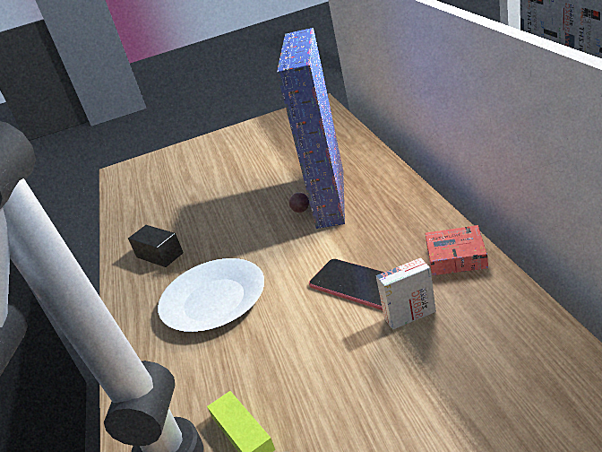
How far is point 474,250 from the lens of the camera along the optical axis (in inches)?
36.99

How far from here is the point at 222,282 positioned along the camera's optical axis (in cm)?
105.6

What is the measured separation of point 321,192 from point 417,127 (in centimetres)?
31.4

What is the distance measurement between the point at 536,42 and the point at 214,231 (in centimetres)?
68.2

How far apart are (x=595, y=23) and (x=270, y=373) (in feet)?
5.319

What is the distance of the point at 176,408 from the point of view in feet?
2.767

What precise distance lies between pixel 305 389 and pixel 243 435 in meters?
0.111

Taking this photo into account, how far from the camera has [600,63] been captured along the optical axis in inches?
27.38

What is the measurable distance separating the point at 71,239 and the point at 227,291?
1.951 meters

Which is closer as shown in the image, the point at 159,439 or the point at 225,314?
the point at 159,439

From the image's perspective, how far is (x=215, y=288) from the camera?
1.048 m

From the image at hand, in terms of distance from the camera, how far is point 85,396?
6.162 feet

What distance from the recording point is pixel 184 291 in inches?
41.38

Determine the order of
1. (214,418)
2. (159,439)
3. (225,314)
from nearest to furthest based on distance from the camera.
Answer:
(159,439)
(214,418)
(225,314)

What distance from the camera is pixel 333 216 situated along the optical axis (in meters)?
1.121

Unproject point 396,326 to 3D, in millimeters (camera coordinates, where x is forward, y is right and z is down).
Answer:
(876, 137, 145)

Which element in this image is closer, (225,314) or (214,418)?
(214,418)

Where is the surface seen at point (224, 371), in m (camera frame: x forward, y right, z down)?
(0.882, -0.111, 0.211)

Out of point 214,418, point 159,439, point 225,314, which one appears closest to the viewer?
point 159,439

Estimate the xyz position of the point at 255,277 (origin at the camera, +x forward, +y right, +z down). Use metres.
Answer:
(1.029, -0.076, 0.087)

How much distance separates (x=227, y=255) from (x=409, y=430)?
51.6 centimetres

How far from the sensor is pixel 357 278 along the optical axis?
38.50 inches
